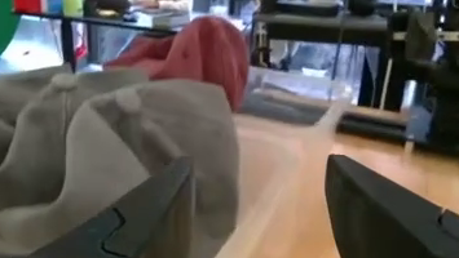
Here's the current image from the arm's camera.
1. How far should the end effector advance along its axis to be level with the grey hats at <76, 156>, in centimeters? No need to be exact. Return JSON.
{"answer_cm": 7}
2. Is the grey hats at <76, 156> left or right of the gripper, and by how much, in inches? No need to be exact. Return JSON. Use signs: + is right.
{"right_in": -3}
